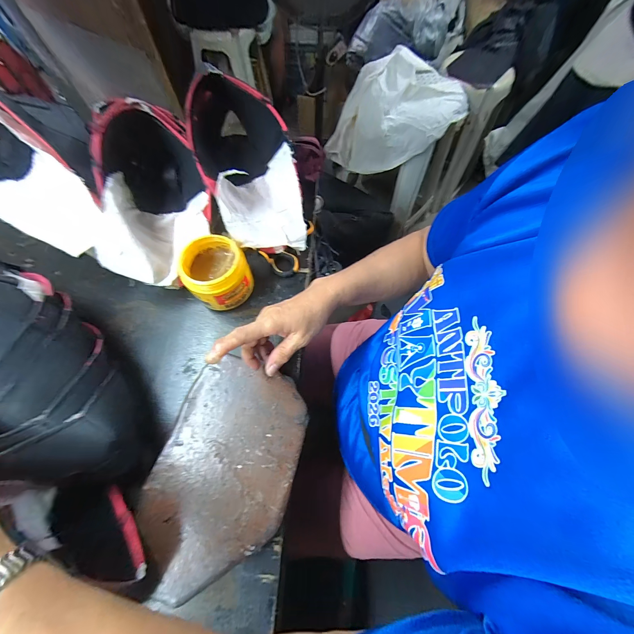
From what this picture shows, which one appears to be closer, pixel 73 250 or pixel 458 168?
pixel 73 250

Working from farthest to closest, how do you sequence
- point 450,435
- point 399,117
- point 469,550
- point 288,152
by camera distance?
1. point 399,117
2. point 288,152
3. point 450,435
4. point 469,550

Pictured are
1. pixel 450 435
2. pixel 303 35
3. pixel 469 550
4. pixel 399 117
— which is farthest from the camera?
pixel 303 35

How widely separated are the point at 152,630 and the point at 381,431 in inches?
8.75

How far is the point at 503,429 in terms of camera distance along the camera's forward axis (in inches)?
7.05

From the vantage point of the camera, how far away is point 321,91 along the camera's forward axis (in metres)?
1.172

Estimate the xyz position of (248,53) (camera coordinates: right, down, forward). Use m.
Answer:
(-0.350, -1.347, 1.372)

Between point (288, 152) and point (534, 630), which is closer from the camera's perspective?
point (534, 630)

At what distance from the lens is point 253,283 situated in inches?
17.80

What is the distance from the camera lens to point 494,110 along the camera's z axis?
105.1 centimetres

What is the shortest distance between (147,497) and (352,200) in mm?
1072

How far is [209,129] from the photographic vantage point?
44.6 cm

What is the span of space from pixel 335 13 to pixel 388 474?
1.272m

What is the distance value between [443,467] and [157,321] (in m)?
0.445

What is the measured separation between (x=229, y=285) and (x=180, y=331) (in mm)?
128

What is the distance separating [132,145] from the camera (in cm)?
48.1

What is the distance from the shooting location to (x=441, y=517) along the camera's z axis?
188 millimetres

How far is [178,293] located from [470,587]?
1.599 ft

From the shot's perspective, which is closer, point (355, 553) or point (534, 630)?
point (534, 630)

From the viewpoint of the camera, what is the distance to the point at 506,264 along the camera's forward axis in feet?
0.650

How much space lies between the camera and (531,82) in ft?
3.616

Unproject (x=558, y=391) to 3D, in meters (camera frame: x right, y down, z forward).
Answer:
(0.147, 0.046, 0.164)

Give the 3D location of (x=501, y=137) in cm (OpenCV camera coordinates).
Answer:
(81.1, -78.8, 118.0)
